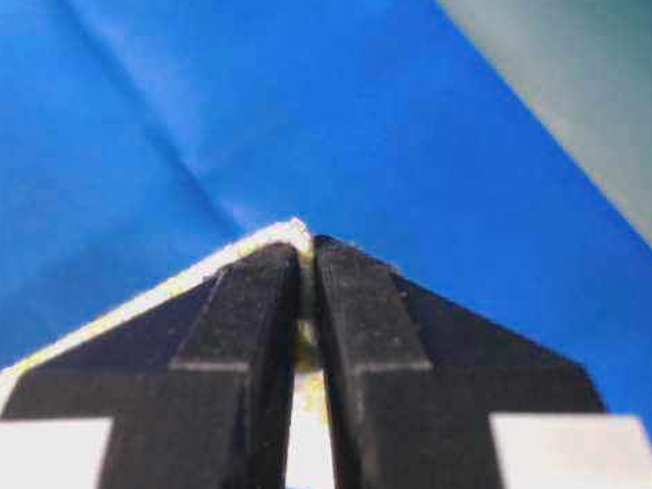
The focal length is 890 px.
The surface at (77, 81) is how far from the camera? Answer in m.
~0.367 meters.

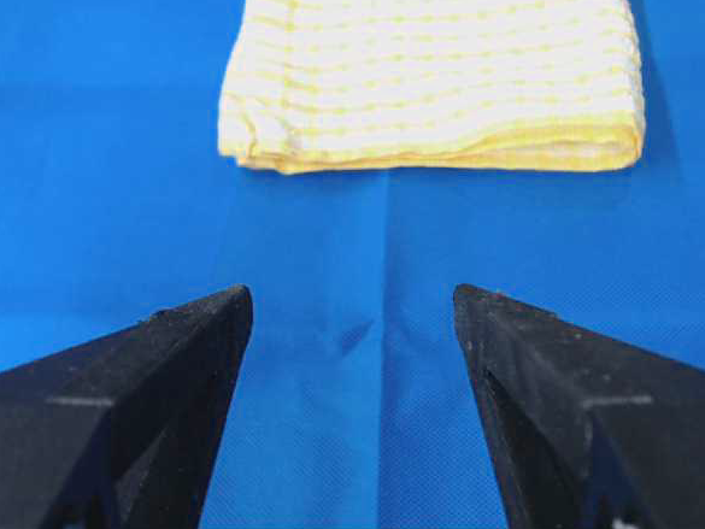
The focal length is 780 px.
The surface at (538, 178) is how far from the camera? Answer in m.
~0.317 meters.

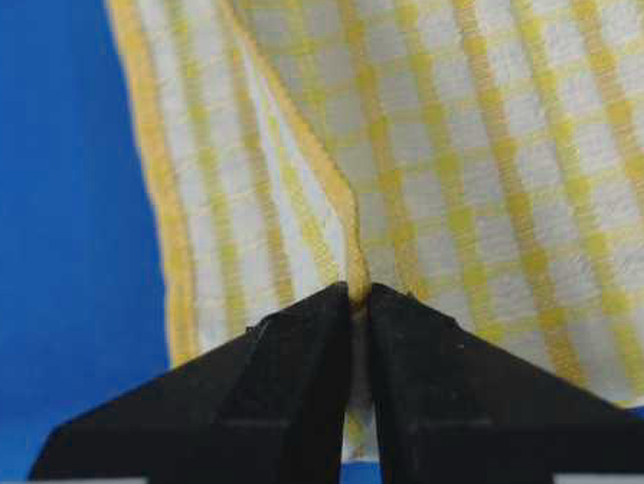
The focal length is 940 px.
The surface at (561, 278) is how far from the camera? Answer in m.
~0.193 meters.

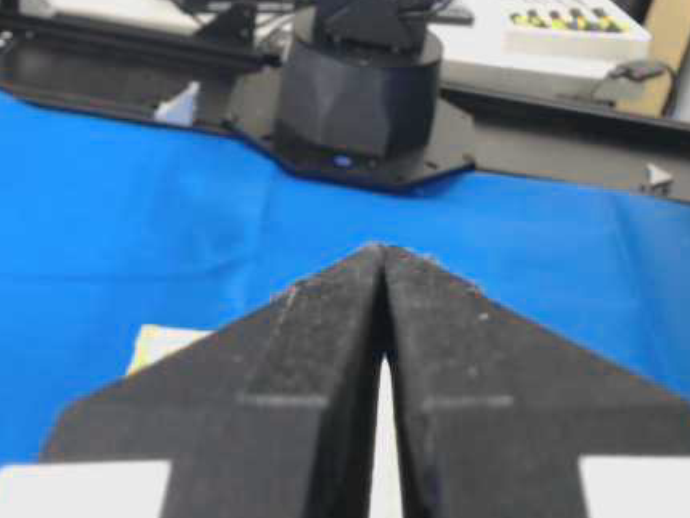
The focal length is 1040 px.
The surface at (318, 206) is how far from the camera? Answer in m.
~0.730 meters.

